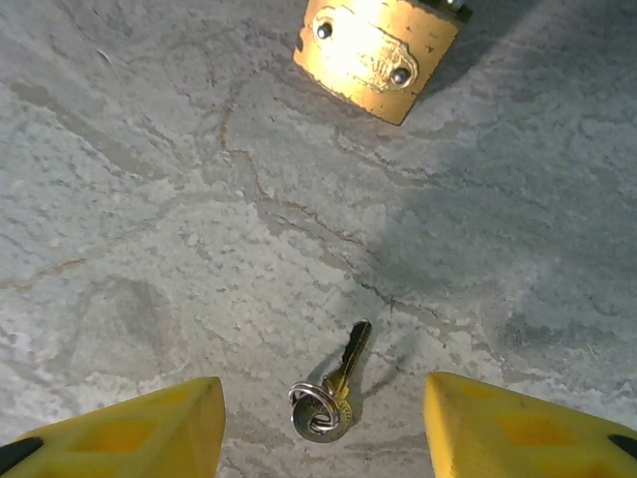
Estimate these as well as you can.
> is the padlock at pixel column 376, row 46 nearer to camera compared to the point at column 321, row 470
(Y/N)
Y
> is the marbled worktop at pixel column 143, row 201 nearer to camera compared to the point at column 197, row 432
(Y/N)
N
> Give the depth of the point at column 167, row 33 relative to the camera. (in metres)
0.102 m
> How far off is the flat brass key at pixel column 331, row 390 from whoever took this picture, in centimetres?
10.3 cm
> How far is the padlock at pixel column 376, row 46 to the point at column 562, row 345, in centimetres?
8.4 cm
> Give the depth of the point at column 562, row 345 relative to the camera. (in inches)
3.9 in
